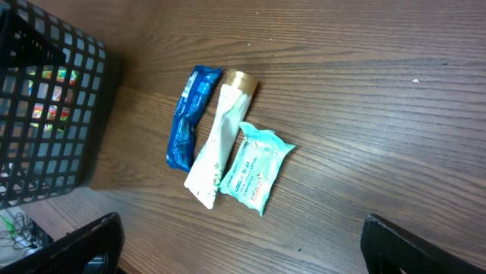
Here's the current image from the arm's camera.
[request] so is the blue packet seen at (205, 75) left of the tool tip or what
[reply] Yes
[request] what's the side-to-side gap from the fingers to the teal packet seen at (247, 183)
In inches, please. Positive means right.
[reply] +0.3
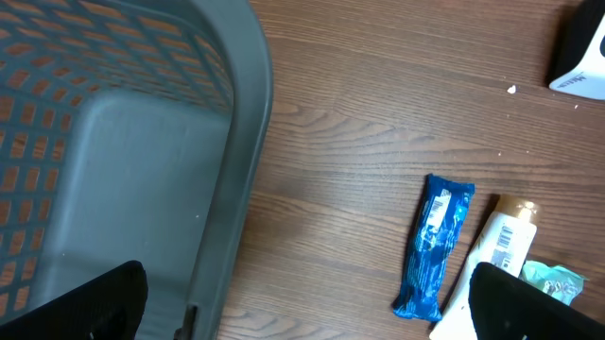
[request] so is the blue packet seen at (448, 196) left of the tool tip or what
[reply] No
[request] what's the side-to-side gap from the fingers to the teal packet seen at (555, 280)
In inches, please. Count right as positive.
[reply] +12.1
